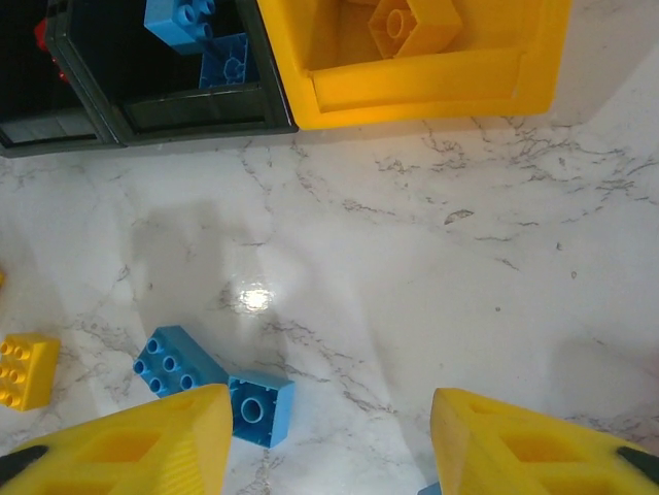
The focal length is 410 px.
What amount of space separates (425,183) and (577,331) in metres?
0.101

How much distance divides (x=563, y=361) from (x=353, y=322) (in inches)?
4.03

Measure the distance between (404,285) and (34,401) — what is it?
10.73 inches

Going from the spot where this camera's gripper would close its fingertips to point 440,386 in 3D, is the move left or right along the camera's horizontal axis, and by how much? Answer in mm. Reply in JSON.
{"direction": "right", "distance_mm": 55}

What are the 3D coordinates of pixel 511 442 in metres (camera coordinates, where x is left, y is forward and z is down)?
(-0.032, 0.070, 0.034)

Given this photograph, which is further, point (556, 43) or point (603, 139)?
point (603, 139)

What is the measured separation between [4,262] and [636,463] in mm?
411

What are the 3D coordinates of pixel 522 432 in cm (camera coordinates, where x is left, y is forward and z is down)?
(-3.4, 7.0, 3.2)

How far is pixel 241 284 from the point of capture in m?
0.249

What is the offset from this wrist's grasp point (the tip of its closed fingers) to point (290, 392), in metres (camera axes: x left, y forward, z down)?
(0.022, 0.128, 0.041)

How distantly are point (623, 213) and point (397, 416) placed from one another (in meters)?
0.144

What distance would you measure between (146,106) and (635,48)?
253 millimetres

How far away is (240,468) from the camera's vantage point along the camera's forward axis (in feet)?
0.773

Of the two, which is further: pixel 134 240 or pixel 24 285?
pixel 24 285

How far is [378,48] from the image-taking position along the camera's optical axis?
0.750 ft

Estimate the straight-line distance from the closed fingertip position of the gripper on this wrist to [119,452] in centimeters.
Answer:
4.4

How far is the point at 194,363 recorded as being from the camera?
0.233 m

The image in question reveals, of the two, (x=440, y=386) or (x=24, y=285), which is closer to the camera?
(x=440, y=386)

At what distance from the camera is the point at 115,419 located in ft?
0.240

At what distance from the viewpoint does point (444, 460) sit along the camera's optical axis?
85 millimetres

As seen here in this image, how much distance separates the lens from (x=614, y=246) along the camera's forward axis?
0.183 m

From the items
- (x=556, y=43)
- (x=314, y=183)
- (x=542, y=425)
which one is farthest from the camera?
(x=314, y=183)

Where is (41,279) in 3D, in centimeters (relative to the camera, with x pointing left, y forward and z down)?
(22.2, 31.0, 2.2)

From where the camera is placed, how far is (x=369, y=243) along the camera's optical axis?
22.3 cm

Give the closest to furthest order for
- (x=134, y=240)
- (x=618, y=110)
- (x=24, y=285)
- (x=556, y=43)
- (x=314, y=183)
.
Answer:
(x=556, y=43) < (x=618, y=110) < (x=314, y=183) < (x=134, y=240) < (x=24, y=285)

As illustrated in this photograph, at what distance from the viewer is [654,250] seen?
0.584 ft

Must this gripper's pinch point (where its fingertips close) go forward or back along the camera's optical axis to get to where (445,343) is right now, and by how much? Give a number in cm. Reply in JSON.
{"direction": "forward", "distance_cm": 11.1}
